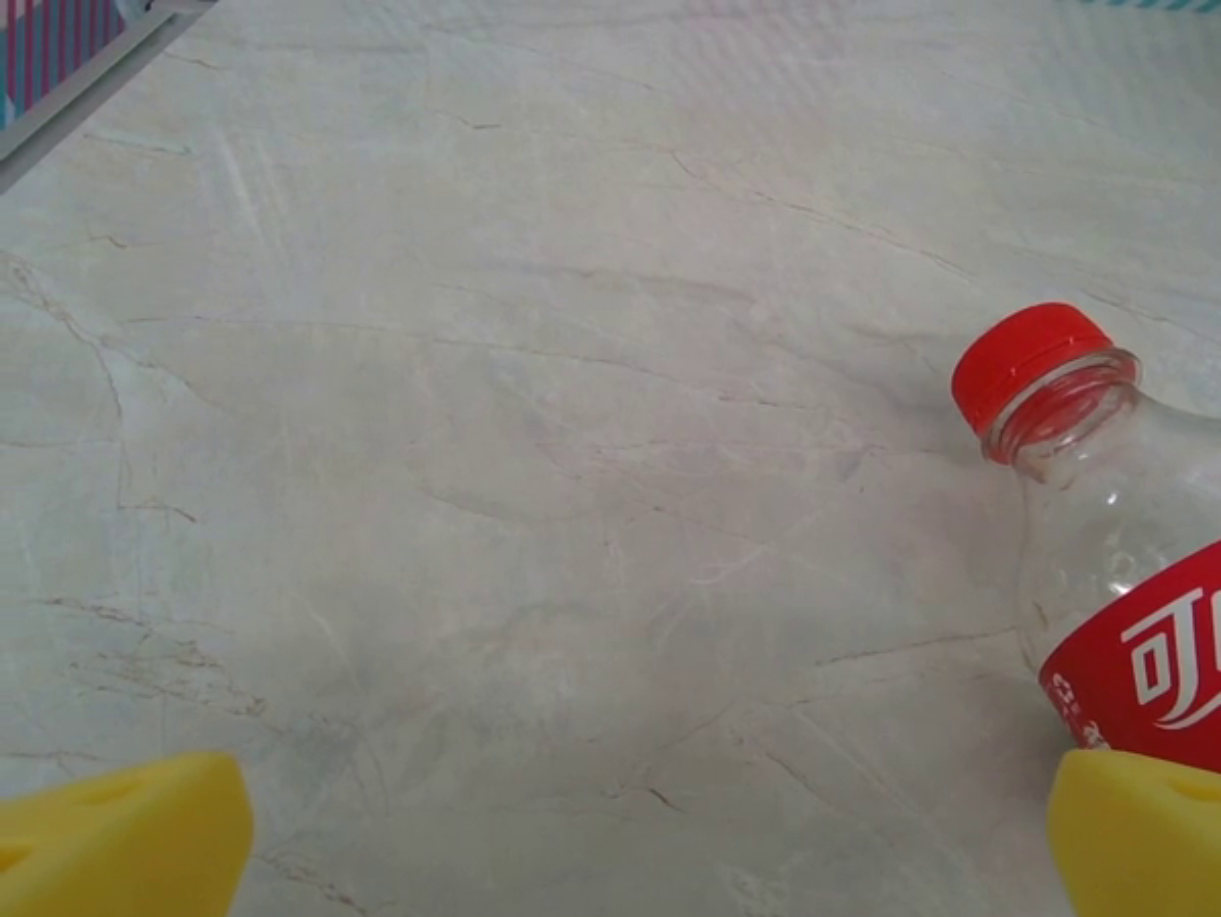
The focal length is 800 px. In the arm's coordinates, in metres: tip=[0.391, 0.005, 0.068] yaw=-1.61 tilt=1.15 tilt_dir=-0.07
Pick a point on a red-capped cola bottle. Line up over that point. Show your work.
Red-capped cola bottle: at (1164, 591)
Where the gripper would land: (631, 900)
Offset right in the picture ~ 0.074 m
Offset up in the picture ~ 0.028 m
Picture right, in the arm's axes = (cos(yaw), sin(yaw)) = (cos(-1.61), sin(-1.61)) = (-0.039, -0.999)
Picture up, in the arm's axes = (-sin(yaw), cos(yaw)) = (0.999, -0.039)
Move = offset right * picture right + offset up * picture up = 0.074 * (-0.039, -0.999) + 0.028 * (0.999, -0.039) = (0.025, -0.075) m
Target = tip + move = (0.391, 0.005) + (0.025, -0.075) = (0.416, -0.070) m
Distance to move = sqrt(0.025**2 + (-0.075)**2) = 0.079 m
Lined up to begin with (within 0.02 m)? 0.079 >= 0.02, so no
